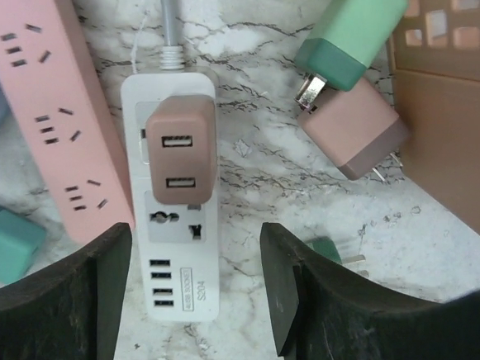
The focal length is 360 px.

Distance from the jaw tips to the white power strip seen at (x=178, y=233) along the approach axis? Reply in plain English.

Roughly 3.3 cm.

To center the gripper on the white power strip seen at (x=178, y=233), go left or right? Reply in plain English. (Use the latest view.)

Left!

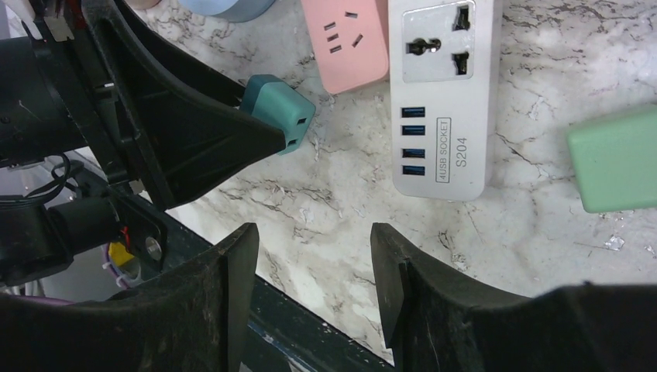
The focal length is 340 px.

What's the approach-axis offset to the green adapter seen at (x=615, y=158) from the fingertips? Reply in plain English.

1.6 cm from the fingertips.

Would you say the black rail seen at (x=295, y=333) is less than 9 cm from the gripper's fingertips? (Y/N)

N

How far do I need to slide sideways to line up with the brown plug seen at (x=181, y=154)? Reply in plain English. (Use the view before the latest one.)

Around 0.6 cm to the left.

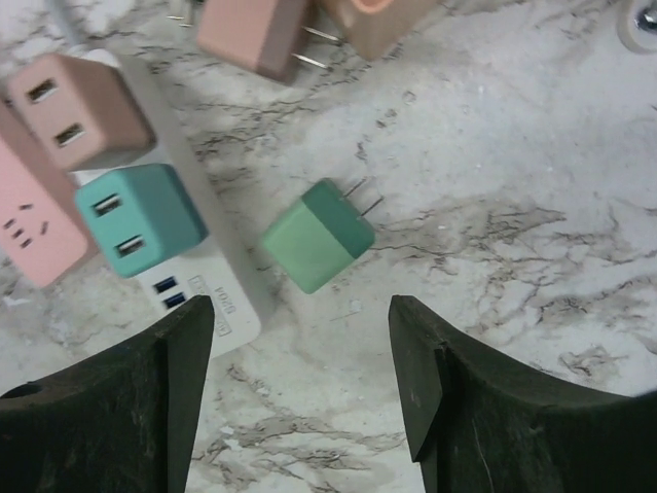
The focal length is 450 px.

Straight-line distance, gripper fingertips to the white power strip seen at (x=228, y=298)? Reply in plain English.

Distance is 8.6 cm.

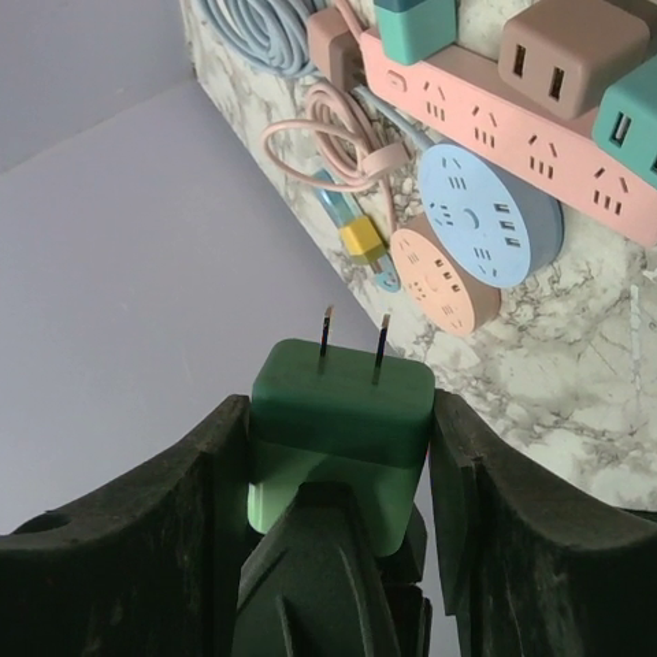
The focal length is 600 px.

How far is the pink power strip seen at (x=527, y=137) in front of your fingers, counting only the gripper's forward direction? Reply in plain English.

About 19.1 cm along the axis.

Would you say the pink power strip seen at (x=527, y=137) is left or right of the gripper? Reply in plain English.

My answer: right.

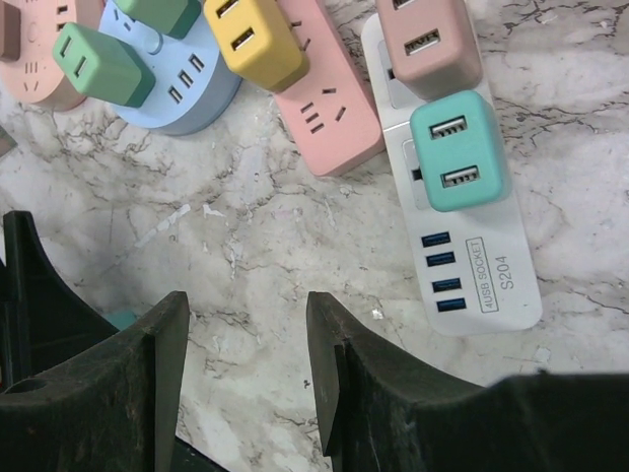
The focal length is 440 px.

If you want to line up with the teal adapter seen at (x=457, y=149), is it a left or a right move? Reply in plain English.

Should be right.

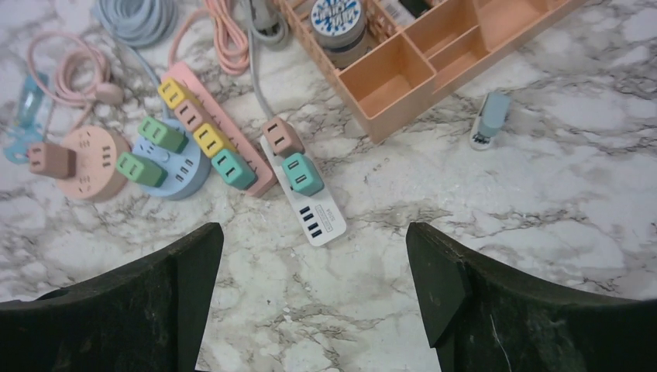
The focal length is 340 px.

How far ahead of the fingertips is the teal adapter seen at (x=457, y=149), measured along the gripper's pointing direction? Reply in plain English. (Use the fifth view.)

That'd be 4.2 cm.

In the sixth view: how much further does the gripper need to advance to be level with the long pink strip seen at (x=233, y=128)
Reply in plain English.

I'd say 26.2 cm.

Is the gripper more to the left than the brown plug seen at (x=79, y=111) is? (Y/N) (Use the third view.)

N

